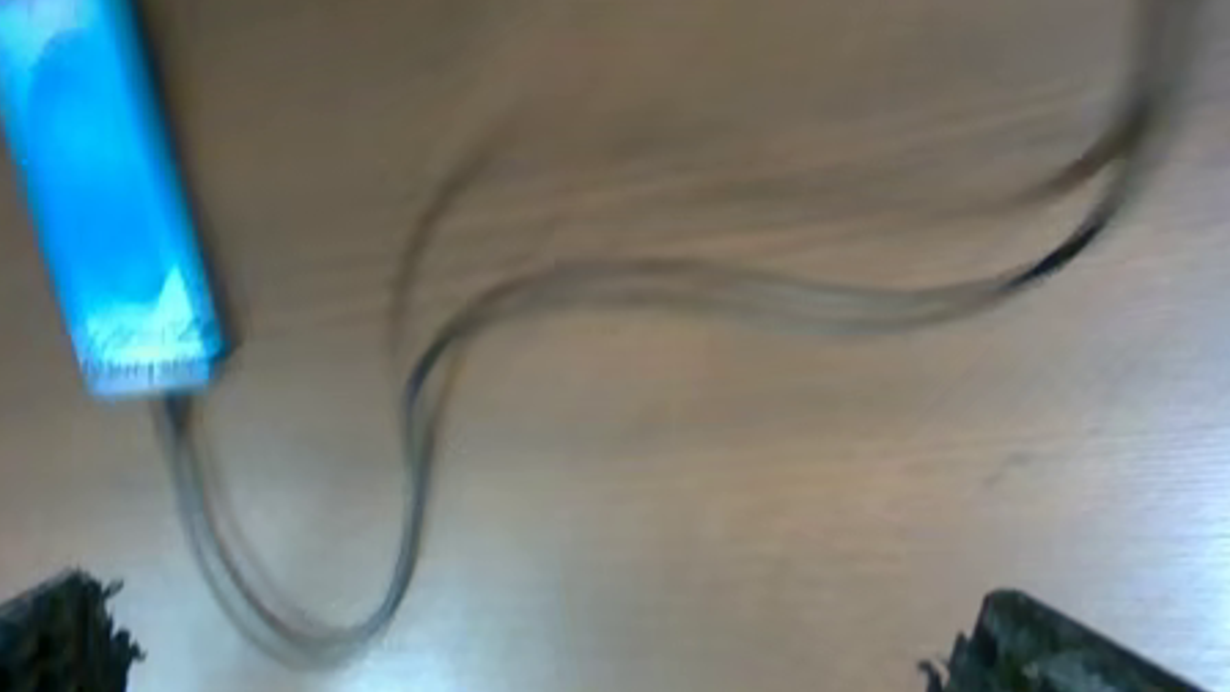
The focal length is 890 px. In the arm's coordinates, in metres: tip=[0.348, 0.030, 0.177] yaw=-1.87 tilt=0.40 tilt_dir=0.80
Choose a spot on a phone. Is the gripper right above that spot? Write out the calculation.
Phone: pixel (56, 26)
Where the gripper would land: (773, 273)
Offset right in the picture ~ -0.262 m
Offset up in the picture ~ 0.074 m
Picture right, in the arm's axes = (cos(yaw), sin(yaw)) = (cos(-1.87), sin(-1.87)) = (-0.295, -0.956)
Picture up, in the arm's axes = (-sin(yaw), cos(yaw)) = (0.956, -0.295)
Move = offset right * picture right + offset up * picture up = -0.262 * (-0.295, -0.956) + 0.074 * (0.956, -0.295) = (0.148, 0.229) m
New position = tip + move = (0.348, 0.030) + (0.148, 0.229) = (0.496, 0.259) m
Length of the move = sqrt(0.148**2 + 0.229**2) = 0.273 m
Lined up (within 0.02 m)? 0.273 >= 0.02, so no
